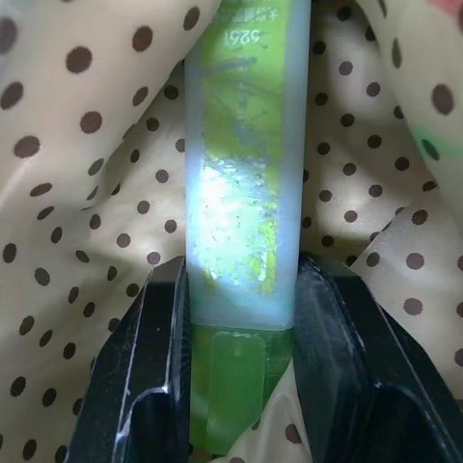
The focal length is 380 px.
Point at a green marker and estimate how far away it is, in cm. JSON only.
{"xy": [245, 68], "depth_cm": 7.8}
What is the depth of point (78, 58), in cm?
6.4
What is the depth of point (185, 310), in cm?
7.8
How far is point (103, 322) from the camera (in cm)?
10.1
